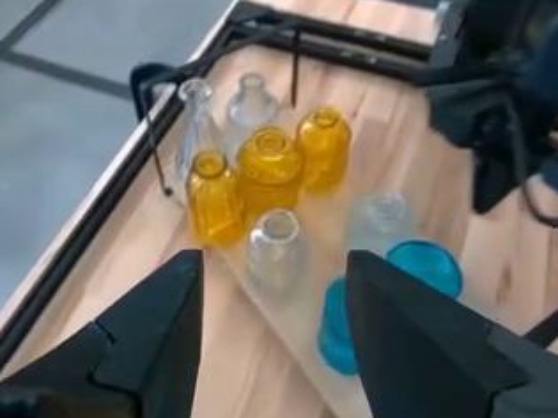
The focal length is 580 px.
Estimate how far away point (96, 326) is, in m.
0.072
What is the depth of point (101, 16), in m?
2.391
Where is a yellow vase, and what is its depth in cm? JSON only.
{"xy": [323, 128], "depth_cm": 60.7}
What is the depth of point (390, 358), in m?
0.084
